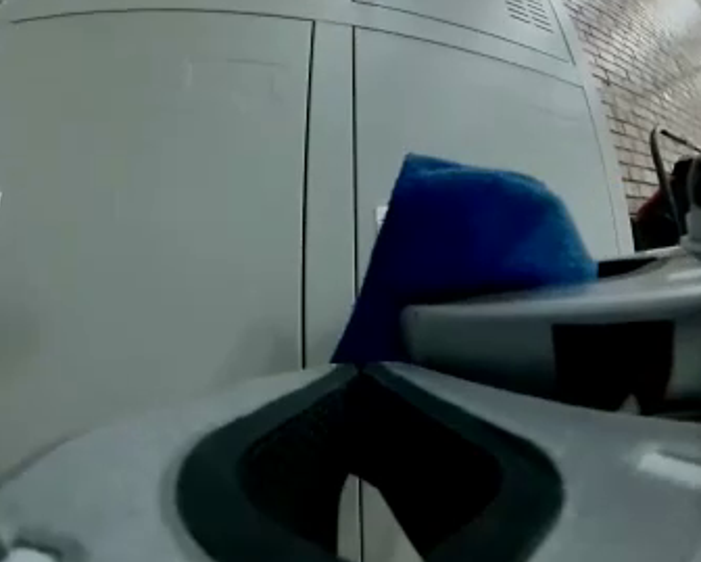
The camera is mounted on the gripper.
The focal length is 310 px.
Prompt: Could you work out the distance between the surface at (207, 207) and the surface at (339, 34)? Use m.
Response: About 0.162 m.

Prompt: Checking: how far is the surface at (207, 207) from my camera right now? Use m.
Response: The surface at (207, 207) sits about 0.171 m away.

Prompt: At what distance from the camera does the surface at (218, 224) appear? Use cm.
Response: That's 17.3 cm.

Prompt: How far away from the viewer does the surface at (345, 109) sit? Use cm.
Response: About 19.0 cm from the camera.

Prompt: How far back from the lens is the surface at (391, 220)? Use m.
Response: 0.103 m or so.

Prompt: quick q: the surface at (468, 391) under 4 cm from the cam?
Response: nope

